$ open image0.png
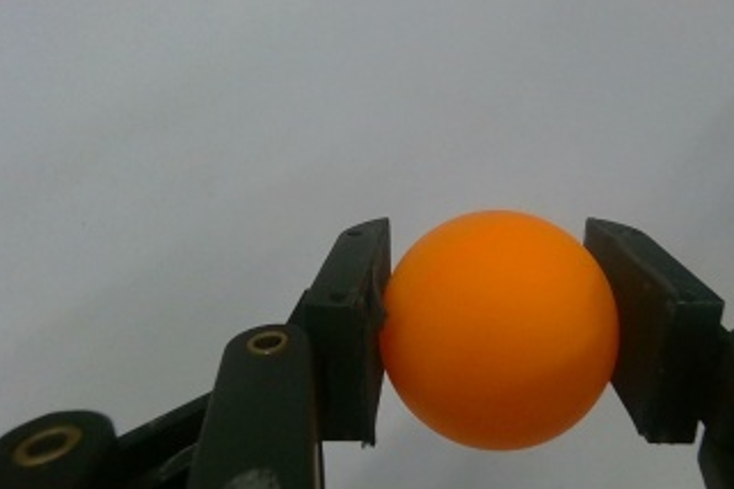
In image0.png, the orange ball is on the right.
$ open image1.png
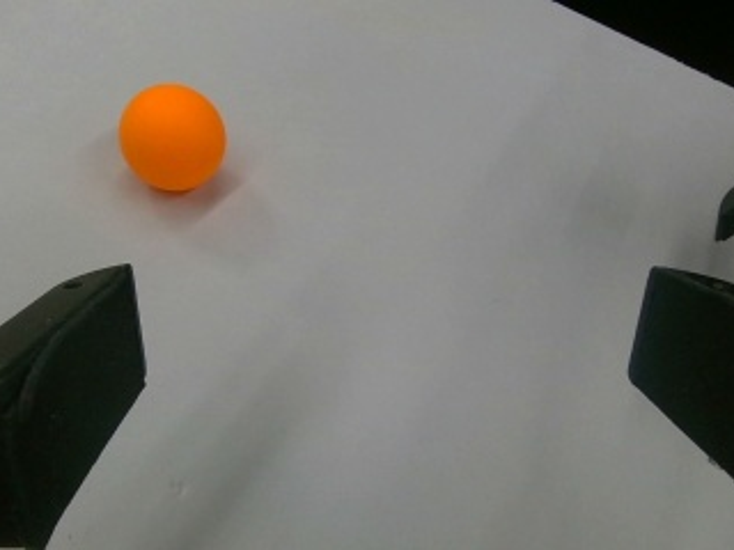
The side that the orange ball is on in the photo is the left.
